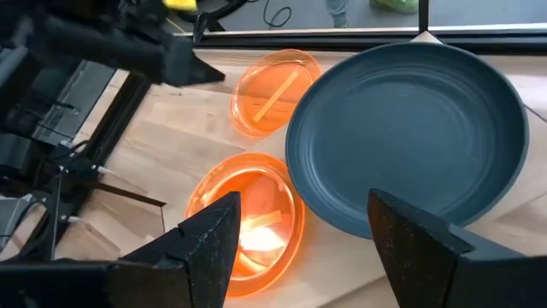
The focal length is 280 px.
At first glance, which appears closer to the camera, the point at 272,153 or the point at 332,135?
the point at 332,135

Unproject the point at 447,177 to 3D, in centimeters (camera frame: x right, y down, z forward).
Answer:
(13.8, 1.9, 22.9)

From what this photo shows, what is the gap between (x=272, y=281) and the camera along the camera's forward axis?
10.77 inches

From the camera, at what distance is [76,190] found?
0.560 meters

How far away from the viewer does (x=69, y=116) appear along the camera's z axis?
2.897 meters

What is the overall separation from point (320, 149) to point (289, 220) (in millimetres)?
83

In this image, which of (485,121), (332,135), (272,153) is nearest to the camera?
(485,121)

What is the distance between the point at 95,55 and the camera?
0.316 meters

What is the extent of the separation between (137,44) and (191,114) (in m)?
0.206

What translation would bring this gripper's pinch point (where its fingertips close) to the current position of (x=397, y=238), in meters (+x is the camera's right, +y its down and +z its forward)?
(0.024, 0.007, -0.026)

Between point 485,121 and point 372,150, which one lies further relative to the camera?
point 372,150

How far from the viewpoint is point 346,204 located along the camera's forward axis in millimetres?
258

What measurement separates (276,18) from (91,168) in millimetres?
1872

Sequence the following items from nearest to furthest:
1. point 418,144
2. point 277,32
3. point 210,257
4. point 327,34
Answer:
1. point 210,257
2. point 418,144
3. point 327,34
4. point 277,32

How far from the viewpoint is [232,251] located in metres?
0.092

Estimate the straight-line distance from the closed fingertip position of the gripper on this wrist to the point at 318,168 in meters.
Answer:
0.181

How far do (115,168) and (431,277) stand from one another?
0.622 metres

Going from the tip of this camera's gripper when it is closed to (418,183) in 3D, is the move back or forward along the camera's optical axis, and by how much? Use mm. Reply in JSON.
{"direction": "forward", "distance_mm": 131}

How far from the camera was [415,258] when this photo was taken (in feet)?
0.244

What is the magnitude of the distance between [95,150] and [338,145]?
1.823 feet

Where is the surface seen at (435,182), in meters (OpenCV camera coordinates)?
(0.130, 0.024, 0.233)

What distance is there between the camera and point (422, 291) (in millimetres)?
72

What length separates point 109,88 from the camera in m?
0.718

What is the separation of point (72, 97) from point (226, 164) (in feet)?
11.726

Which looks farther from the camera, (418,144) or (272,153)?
(272,153)

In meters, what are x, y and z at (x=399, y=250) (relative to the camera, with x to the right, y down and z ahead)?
(0.035, 0.028, 0.082)

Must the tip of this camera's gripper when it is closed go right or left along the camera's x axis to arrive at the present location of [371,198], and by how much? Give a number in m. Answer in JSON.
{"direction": "right", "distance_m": 0.023}
